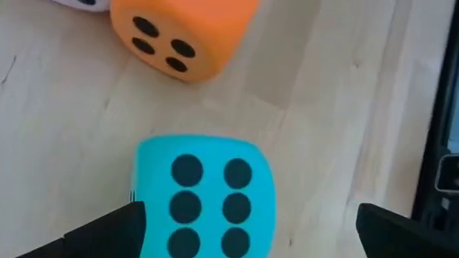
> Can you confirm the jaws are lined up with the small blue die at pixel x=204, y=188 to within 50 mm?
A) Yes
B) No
A) Yes
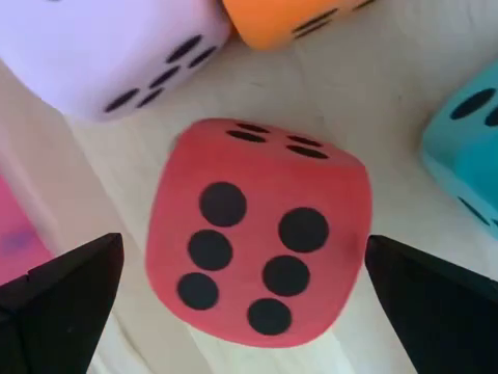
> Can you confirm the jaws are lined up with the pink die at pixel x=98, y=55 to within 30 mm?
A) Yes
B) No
B) No
